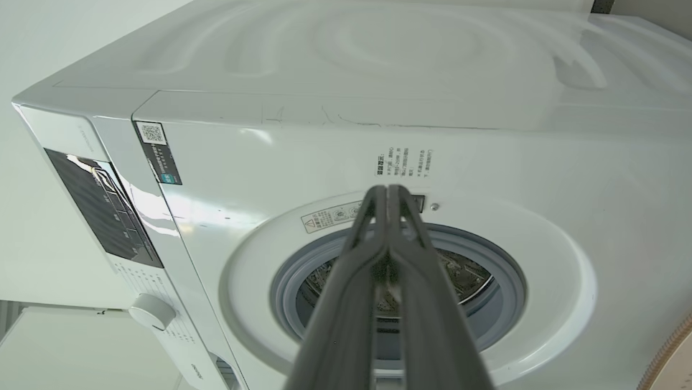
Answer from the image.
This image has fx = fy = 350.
Question: Estimate the camera's range to the basket at x=688, y=365. [mm]
Answer: 404 mm.

Question: Do you think pixel x=161, y=285 or pixel x=214, y=198 is closer to the camera?
Answer: Pixel x=214, y=198.

Question: Say the depth of pixel x=365, y=85. [mm]
Answer: 347 mm.

Question: Depth to pixel x=454, y=72, please. [mm]
Answer: 378 mm.

Question: From pixel x=399, y=43, how far is the basket at x=688, y=365, in mm?
Answer: 564 mm.

Question: Looking at this photo, what's the depth of pixel x=598, y=15, in mm?
Answer: 655 mm.

Question: Quick one: pixel x=399, y=43 or pixel x=37, y=59, which is farther out from the camera?
Answer: Pixel x=37, y=59.

Question: need distance pixel x=598, y=15 to pixel x=161, y=285
[mm]
Answer: 914 mm.

